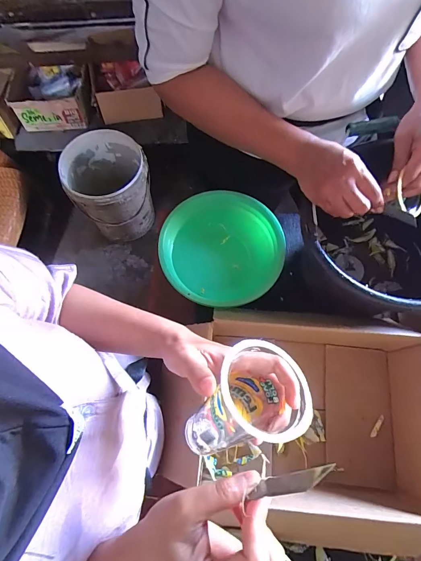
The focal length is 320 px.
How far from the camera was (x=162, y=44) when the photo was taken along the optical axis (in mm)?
406

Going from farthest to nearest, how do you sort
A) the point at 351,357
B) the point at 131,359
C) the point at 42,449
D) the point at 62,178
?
1. the point at 62,178
2. the point at 351,357
3. the point at 131,359
4. the point at 42,449

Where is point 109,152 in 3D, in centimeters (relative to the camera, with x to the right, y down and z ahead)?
(-40.4, -51.0, 126.9)

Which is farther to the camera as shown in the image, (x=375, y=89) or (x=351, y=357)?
(x=351, y=357)

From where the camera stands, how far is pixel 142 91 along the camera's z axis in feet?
3.818

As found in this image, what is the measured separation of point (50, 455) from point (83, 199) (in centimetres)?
103.9

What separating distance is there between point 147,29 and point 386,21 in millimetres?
281

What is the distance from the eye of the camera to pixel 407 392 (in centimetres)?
56.3

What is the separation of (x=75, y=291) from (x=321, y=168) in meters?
0.354

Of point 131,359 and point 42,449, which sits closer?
point 42,449

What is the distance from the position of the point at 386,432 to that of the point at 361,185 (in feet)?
1.404

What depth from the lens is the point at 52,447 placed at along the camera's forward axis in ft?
0.706

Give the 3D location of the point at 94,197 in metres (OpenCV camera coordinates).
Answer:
(-0.403, -0.288, 1.103)

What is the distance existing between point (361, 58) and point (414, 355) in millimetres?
480

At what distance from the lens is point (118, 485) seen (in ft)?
1.042

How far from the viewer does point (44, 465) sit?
0.212 metres

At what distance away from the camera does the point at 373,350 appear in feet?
1.976

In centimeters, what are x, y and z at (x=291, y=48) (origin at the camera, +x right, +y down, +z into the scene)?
(9.8, -28.0, 38.3)

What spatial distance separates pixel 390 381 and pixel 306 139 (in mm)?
453

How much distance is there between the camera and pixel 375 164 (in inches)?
20.19

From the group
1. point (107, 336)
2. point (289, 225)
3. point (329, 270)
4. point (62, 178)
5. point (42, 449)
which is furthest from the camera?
point (62, 178)

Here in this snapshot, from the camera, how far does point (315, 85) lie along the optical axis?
41.7 cm
